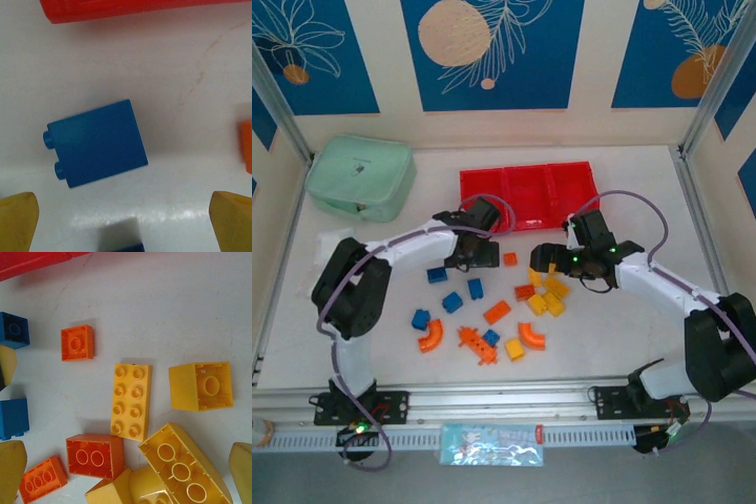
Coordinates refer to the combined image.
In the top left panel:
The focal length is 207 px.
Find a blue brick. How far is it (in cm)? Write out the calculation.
Position in the image: (96, 144)
Endpoints: (57, 156), (138, 131)
Span in pixels = sqrt((138 - 57)**2 + (156 - 131)**2) = 85 px
Real span ~ 3.8 cm
Distance = focal length * real span / span in pixels = 207 * 3.8 / 85 = 9.3 cm
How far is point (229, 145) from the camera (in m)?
0.128
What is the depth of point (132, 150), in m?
0.093
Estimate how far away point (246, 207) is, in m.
0.073
